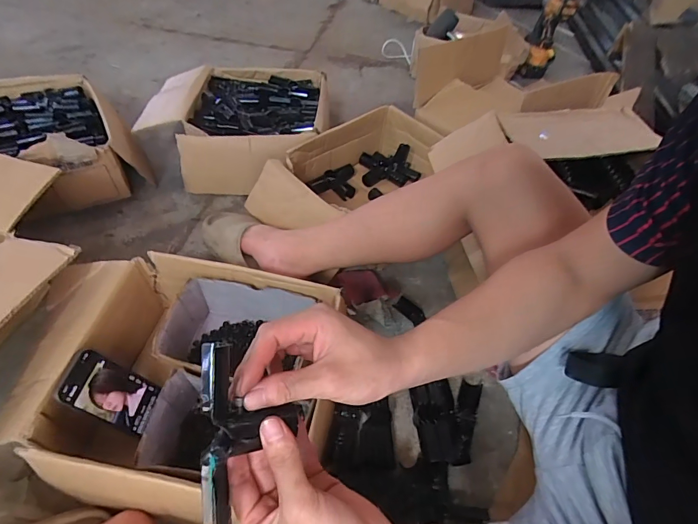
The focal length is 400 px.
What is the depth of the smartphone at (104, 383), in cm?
52.3
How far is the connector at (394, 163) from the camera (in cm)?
98.2
